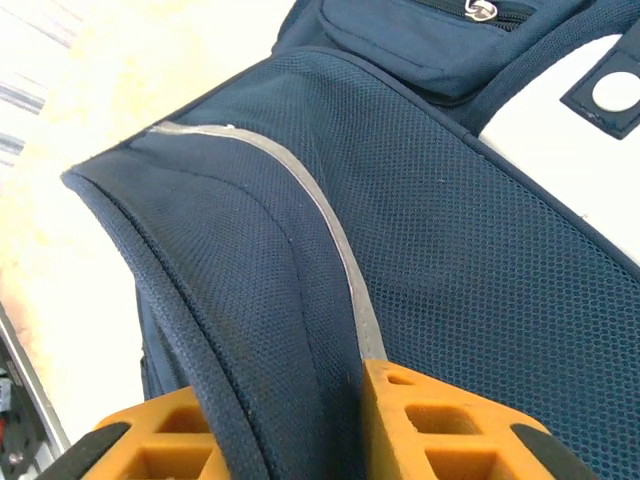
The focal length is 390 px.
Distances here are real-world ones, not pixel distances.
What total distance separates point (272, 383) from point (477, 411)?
0.036m

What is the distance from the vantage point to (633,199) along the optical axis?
126 mm

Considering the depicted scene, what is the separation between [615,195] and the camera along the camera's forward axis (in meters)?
0.129

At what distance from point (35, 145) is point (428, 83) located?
614 mm

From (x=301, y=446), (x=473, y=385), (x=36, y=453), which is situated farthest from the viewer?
(x=36, y=453)

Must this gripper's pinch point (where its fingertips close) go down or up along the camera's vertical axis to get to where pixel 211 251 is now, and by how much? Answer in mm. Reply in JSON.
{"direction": "up", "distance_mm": 31}

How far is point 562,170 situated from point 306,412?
123mm

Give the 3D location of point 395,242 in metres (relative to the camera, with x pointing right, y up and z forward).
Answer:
(0.030, -0.002, 0.150)

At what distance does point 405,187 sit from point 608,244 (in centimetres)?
6.9

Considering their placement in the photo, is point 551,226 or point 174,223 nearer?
point 174,223

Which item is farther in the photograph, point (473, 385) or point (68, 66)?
point (68, 66)

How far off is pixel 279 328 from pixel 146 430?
0.090 ft

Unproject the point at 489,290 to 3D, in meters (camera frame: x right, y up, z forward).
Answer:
(0.060, -0.018, 0.136)

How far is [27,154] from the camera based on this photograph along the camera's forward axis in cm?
57.9

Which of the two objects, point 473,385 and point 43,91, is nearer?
point 473,385

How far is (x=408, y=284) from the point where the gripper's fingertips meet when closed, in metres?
0.063

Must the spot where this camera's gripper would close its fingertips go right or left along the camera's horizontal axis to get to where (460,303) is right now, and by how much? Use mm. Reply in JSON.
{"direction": "right", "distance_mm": 50}

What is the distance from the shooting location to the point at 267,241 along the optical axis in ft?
0.291

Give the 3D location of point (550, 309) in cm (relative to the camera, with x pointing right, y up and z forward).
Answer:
(7.6, -2.3, 12.8)

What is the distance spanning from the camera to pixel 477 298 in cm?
13.7

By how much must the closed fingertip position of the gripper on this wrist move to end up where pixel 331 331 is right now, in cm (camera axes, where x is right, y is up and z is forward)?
(0.3, 1.1, 0.2)

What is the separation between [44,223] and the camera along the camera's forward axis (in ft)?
1.677

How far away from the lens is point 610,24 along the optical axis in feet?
0.454

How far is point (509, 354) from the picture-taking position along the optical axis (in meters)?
0.128

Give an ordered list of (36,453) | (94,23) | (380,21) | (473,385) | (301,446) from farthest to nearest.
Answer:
(94,23) > (36,453) > (380,21) > (473,385) > (301,446)

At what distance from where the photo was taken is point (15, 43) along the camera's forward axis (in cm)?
55.6

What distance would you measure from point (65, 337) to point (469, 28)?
1.581 feet
